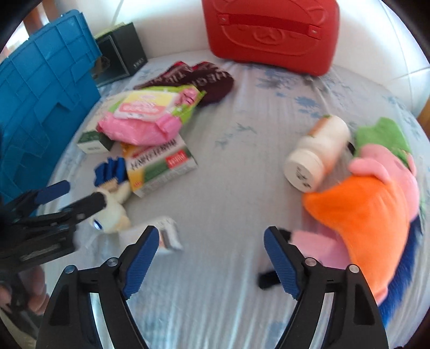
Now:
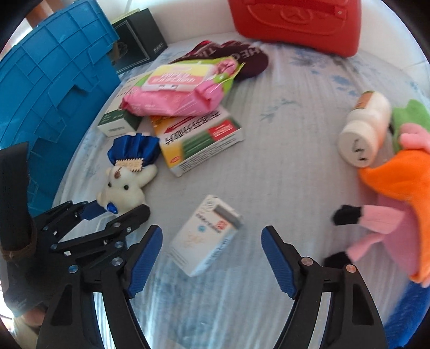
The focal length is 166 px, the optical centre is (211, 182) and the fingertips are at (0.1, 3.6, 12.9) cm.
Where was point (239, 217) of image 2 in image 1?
[186, 235]
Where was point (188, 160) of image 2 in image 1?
[148, 185]
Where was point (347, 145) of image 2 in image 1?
[291, 172]
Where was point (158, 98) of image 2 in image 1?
[127, 127]
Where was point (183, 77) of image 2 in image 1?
[149, 106]
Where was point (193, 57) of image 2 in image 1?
[163, 82]
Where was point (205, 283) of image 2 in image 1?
[161, 286]
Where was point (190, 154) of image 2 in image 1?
[149, 180]
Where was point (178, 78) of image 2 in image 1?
[144, 107]
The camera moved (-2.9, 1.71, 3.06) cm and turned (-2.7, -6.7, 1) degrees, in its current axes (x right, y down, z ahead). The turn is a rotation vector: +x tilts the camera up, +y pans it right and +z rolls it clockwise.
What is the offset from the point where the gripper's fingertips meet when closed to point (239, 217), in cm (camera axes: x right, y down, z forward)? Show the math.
Same point in image 1: (186, 235)
Lens distortion: too large to triangulate
Estimated depth ≈ 12.9 cm
Right of the camera = (x − centre x) × depth / focal length = (239 − 211) × 12.9 / 166 = 2.2 cm
Down from the camera = (y − centre y) × depth / focal length = (217 − 182) × 12.9 / 166 = 2.7 cm
From the fingertips = (right, down, depth) − fingertips = (2.2, 2.7, 12.9) − (0.1, 3.6, 12.9) = (2.1, -0.9, 0.0) cm
If I closed now, would that point be between the fingertips? maybe
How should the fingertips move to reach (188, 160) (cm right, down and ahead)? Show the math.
Same point in image 1: (148, 185)
Lens distortion: too large to triangulate
Estimated depth ≈ 16.2 cm
Right of the camera = (x − centre x) × depth / focal length = (188 − 211) × 16.2 / 166 = -2.2 cm
Down from the camera = (y − centre y) × depth / focal length = (160 − 182) × 16.2 / 166 = -2.1 cm
From the fingertips = (right, down, depth) − fingertips = (-2.2, -2.1, 16.2) − (0.1, 3.6, 12.9) = (-2.3, -5.7, 3.3) cm
If I closed now, would that point be between the fingertips? no
